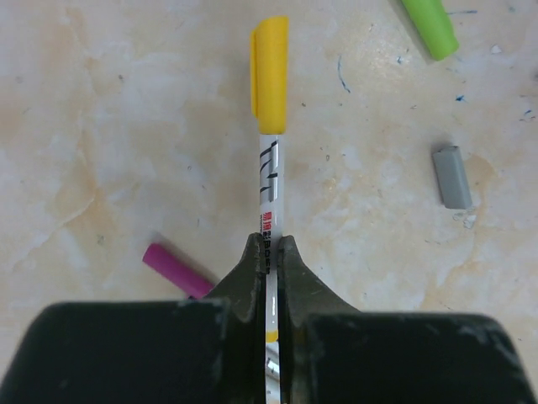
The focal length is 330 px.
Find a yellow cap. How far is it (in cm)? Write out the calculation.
Location: (270, 37)
Edges: (269, 18), (269, 134)
Apparent size = 134 − 18 = 116 px
True size ≈ 4.0 cm
Depth = focal length × true size ÷ apparent size = 330 × 4.0 ÷ 116 = 11.4 cm
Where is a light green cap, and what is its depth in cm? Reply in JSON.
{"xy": [430, 18], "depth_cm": 14.2}
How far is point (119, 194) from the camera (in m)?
0.175
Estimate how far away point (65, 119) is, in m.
0.166
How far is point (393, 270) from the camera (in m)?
0.181
